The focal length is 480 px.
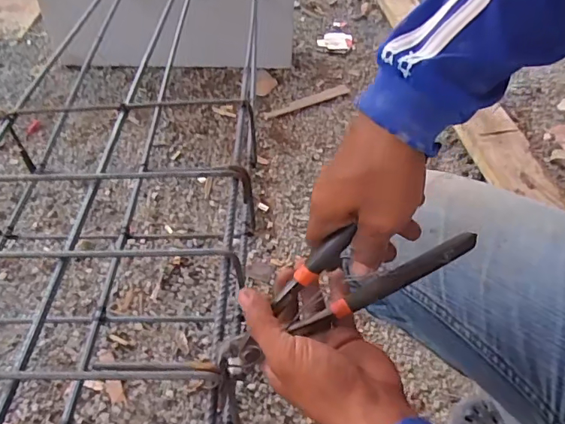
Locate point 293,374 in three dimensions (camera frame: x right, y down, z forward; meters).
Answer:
(0.007, 0.107, 0.319)

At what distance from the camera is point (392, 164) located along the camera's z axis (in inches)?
11.45

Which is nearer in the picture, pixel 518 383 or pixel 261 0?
pixel 518 383

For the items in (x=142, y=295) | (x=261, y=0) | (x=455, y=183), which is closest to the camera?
(x=455, y=183)

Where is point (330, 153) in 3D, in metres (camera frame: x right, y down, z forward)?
(0.100, -0.123, 1.014)

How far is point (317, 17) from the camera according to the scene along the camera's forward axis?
1.414m

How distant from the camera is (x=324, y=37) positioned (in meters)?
1.339

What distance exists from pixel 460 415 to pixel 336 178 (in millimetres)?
445

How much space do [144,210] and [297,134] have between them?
0.375 meters

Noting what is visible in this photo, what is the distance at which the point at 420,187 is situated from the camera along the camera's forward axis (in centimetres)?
29.8

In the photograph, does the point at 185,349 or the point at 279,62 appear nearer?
the point at 185,349

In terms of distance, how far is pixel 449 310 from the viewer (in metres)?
0.438

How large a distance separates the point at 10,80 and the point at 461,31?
119.6cm

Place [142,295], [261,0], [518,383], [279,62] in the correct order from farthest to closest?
[279,62]
[261,0]
[142,295]
[518,383]

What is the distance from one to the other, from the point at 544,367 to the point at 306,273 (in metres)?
0.214

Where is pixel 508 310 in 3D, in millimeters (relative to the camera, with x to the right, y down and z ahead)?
(191, 83, 416)

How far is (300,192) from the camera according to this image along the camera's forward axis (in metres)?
0.940

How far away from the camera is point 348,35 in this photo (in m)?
1.348

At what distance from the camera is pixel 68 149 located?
3.252 feet

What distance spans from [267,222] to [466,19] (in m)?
0.644

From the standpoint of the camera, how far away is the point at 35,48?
48.60 inches

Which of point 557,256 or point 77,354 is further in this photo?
point 77,354

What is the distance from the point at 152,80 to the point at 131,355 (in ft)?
2.374
